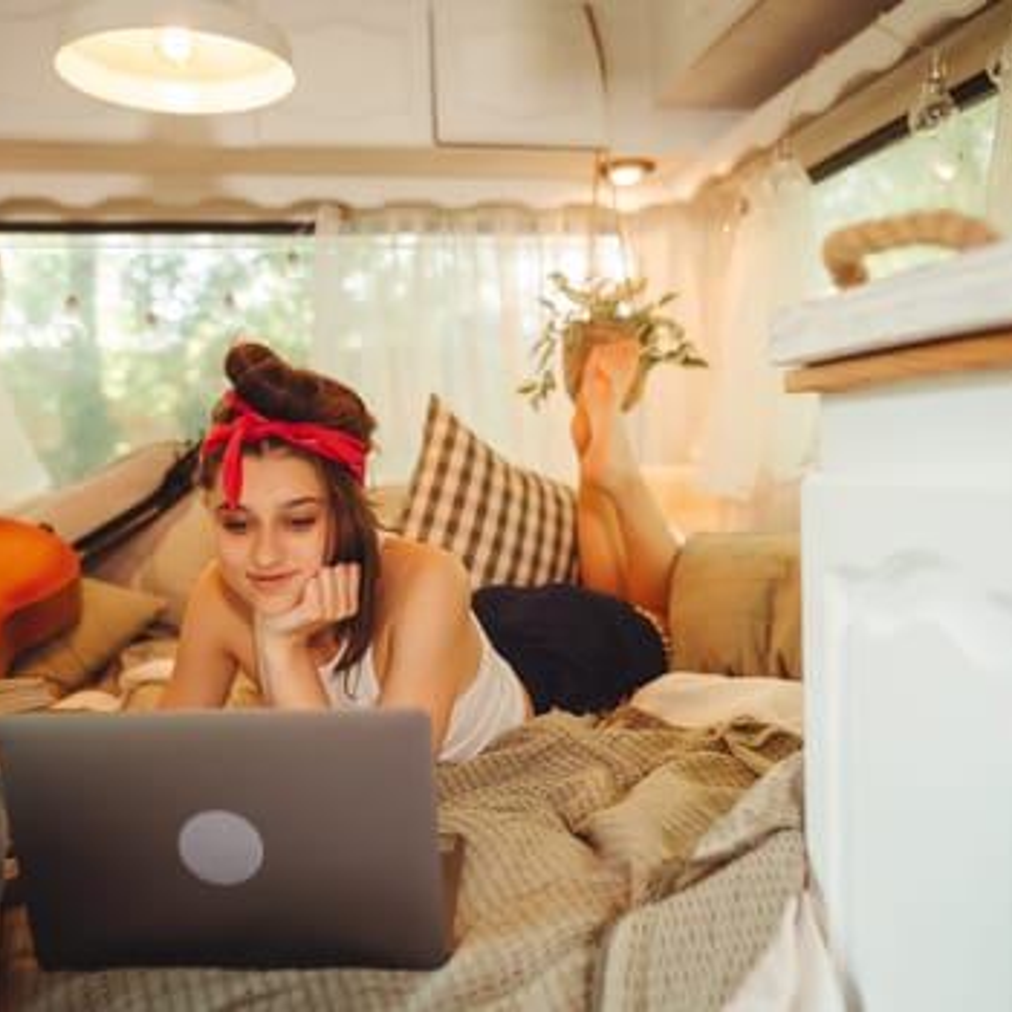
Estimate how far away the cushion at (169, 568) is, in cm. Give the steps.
Edges: (201, 495), (150, 592)
Physical size ≈ 26.4 cm
Apparent size = √((201 - 150)² + (592 - 495)²) = 110 px
Focal length ≈ 890 px
Depth = focal length · physical size / apparent size = 890 · 26.4 / 110 = 213.6 cm
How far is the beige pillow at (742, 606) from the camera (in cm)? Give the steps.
Edges: (734, 532), (734, 676)
Physical size ≈ 28.8 cm
Apparent size = 676 - 532 = 144 px
Depth = focal length · physical size / apparent size = 890 · 28.8 / 144 = 178.0 cm
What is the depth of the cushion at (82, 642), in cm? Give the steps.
Edges: (138, 590), (58, 694)
Physical size ≈ 27.8 cm
Apparent size = √((138 - 58)² + (694 - 590)²) = 131 px
Depth = focal length · physical size / apparent size = 890 · 27.8 / 131 = 188.9 cm
